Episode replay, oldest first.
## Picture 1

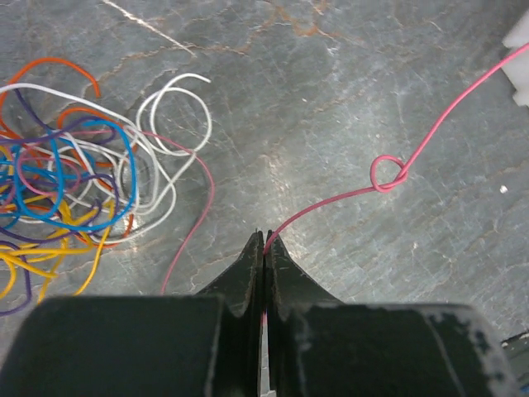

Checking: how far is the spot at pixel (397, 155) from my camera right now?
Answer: 24.7 centimetres.
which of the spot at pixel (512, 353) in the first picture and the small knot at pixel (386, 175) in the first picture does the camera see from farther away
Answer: The spot at pixel (512, 353) in the first picture.
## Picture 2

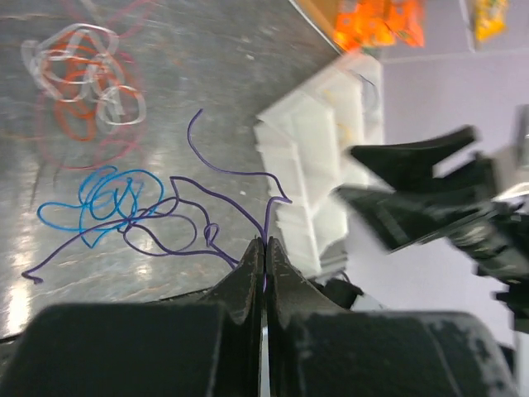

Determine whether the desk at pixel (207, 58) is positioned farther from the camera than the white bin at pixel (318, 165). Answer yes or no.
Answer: No.
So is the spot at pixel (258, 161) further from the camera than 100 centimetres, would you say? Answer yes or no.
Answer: No.
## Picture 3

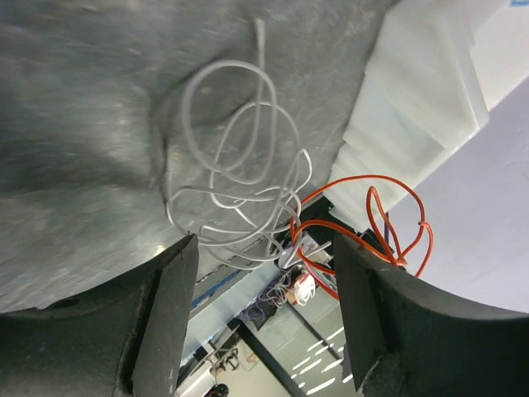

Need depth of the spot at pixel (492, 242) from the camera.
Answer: 66.1 centimetres.
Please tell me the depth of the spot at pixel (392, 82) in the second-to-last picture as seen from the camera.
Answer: 89.3 centimetres.
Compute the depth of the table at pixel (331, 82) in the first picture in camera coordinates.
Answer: 22.4 centimetres.
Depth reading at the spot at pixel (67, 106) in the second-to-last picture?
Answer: 29.4 centimetres.
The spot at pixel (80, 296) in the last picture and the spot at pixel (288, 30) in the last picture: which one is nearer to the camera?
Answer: The spot at pixel (80, 296) in the last picture.
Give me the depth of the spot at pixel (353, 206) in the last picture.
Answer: 39.8 centimetres.
